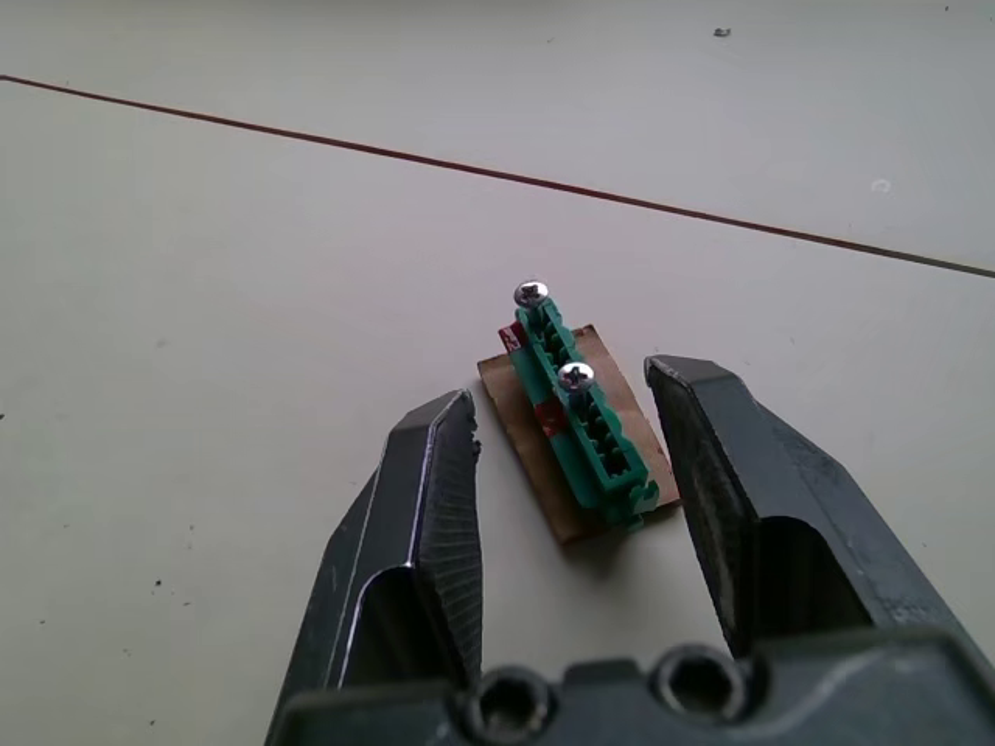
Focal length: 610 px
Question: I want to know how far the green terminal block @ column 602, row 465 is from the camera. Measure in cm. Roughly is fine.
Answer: The range from the camera to the green terminal block @ column 602, row 465 is 10 cm.

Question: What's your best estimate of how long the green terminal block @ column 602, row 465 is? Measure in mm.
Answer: Along its longest axis, the green terminal block @ column 602, row 465 measures 44 mm.

